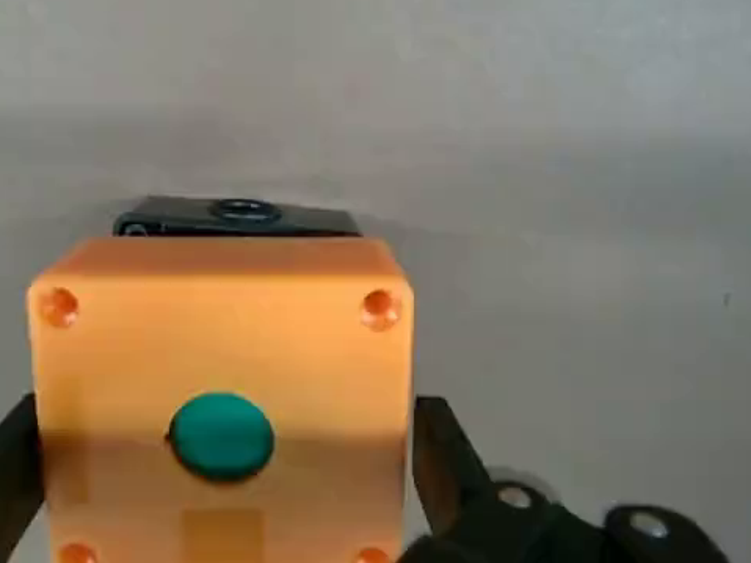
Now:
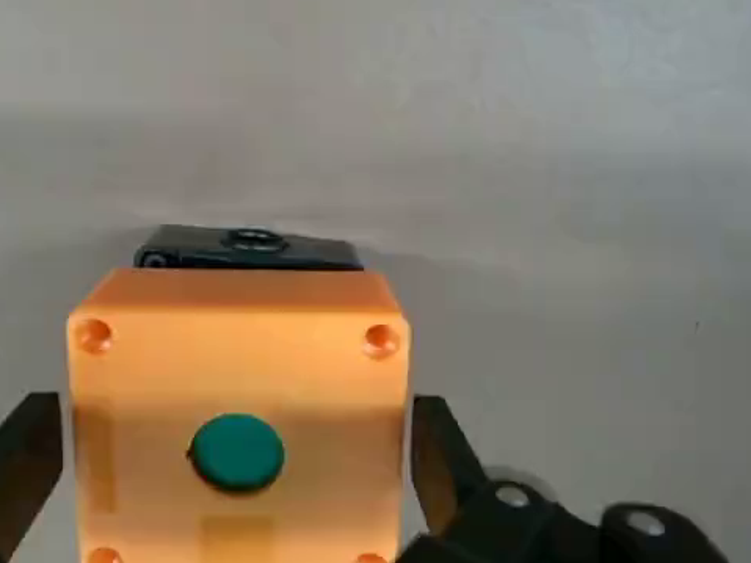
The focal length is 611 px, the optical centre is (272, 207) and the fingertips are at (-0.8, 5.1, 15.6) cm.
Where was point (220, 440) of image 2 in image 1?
[203, 422]
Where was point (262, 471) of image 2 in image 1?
[250, 457]
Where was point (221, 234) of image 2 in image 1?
[210, 204]
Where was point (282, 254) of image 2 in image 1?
[275, 223]
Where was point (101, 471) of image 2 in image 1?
[70, 457]
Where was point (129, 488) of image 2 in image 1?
[102, 476]
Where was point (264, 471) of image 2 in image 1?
[251, 457]
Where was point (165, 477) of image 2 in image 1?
[142, 464]
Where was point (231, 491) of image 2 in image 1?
[215, 480]
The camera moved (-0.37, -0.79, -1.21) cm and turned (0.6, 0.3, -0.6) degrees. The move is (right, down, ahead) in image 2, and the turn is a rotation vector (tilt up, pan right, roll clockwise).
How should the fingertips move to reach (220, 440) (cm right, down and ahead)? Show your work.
Match in image 1: (203, 422)
Lens distortion: small
Corrected for the turn = (203, 422) rotated by (-0.6, -0.3, 0.6) degrees = (197, 429)
Disparity in x = 197 - 220 = -23 px
Pixels from centre = 197 - 272 = -75 px
Depth = (focal length * move right - pixels from centre * move ahead) / disparity = (611 * (-0.37) - (-75) * (-1.21)) / (-23) = (-226.07 - 90.75) / (-23) = -316.82 / (-23) = 13.8 cm
Right of the camera = (x - centre x) * depth / focal length = (220 - 272) * 13.8 / 611 = -1.2 cm
Down from the camera = (y - centre y) * depth / focal length = (440 - 207) * 13.8 / 611 = 5.3 cm
From the fingertips = (right, down, depth) - fingertips = (-1.2, 5.3, 13.8) - (-0.8, 5.1, 15.6) = (-0.4, 0.2, -1.8) cm
If I closed now, would that point be between the fingertips? yes
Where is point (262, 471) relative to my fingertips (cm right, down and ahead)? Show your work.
Match in image 1: (250, 457)
Lens distortion: small
Corrected for the turn = (250, 457) rotated by (-0.6, -0.3, 0.6) degrees = (244, 464)
Disparity in x = 244 - 262 = -18 px
Pixels from centre = 244 - 272 = -28 px
Depth = (focal length * move right - pixels from centre * move ahead) / disparity = (611 * (-0.37) - (-28) * (-1.21)) / (-18) = (-226.07 - 33.88) / (-18) = -259.95 / (-18) = 14.4 cm
Right of the camera = (x - centre x) * depth / focal length = (262 - 272) * 14.4 / 611 = -0.2 cm
Down from the camera = (y - centre y) * depth / focal length = (471 - 207) * 14.4 / 611 = 6.2 cm
From the fingertips = (right, down, depth) - fingertips = (-0.2, 6.2, 14.4) - (-0.8, 5.1, 15.6) = (0.6, 1.1, -1.2) cm
If I closed now, would that point be between the fingertips? maybe
